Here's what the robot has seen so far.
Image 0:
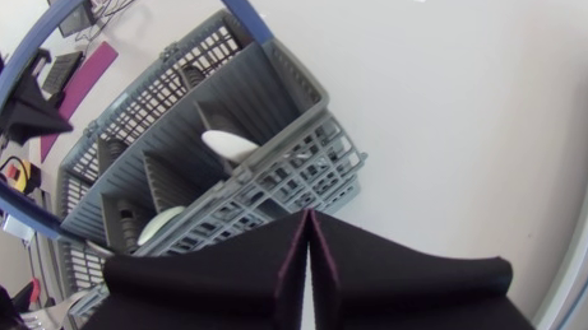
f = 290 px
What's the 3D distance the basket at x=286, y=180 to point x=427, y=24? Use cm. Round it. 25 centimetres
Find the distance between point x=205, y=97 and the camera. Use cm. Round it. 20 centimetres
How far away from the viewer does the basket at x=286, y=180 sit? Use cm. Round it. 16 centimetres
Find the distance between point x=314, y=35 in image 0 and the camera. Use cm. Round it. 33 centimetres
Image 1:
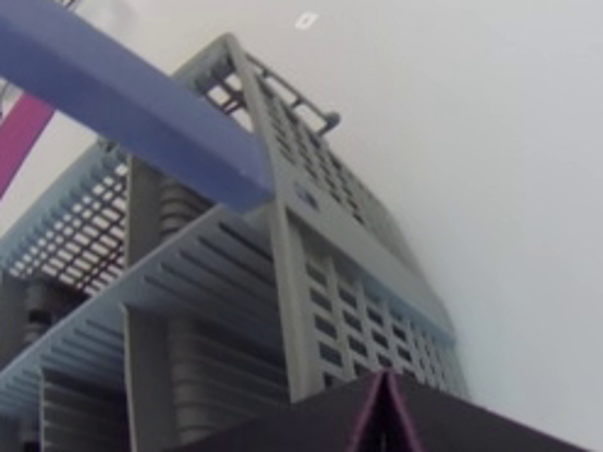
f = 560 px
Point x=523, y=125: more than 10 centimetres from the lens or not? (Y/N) Y
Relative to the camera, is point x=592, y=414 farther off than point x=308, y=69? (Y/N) N
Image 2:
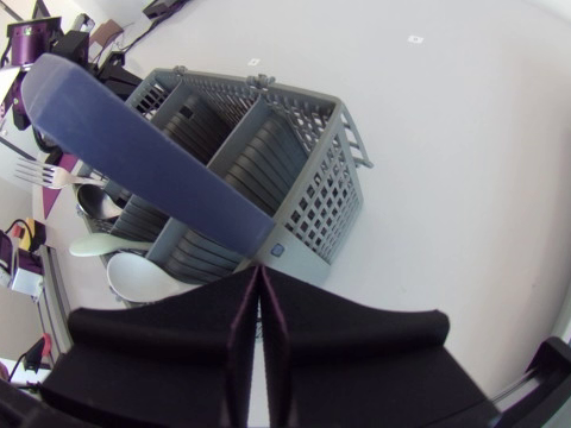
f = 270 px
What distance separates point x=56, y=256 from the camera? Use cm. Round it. 41 centimetres
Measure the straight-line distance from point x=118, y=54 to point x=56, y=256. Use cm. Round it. 42 centimetres
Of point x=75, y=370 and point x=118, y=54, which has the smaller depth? Point x=75, y=370
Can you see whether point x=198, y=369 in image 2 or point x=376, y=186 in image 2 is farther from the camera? Point x=376, y=186 in image 2
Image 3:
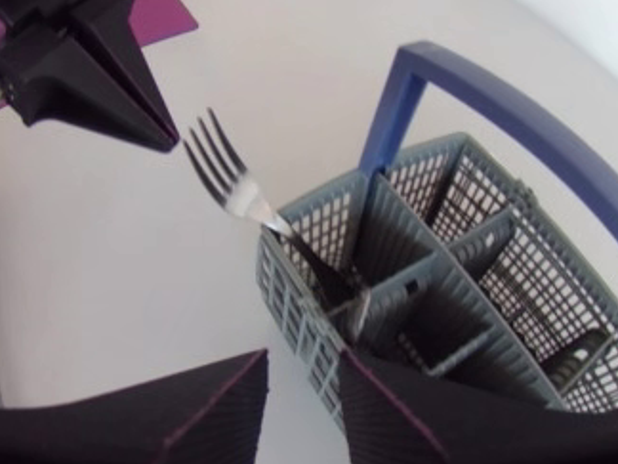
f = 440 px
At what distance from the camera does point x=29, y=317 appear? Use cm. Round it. 30 centimetres
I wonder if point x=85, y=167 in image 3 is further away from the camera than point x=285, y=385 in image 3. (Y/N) Y
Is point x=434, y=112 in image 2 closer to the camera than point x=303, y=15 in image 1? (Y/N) Y
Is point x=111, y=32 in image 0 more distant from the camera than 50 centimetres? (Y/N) Y
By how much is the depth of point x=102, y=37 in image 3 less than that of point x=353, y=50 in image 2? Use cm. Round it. 12 centimetres
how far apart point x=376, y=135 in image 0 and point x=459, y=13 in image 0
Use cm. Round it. 20 centimetres
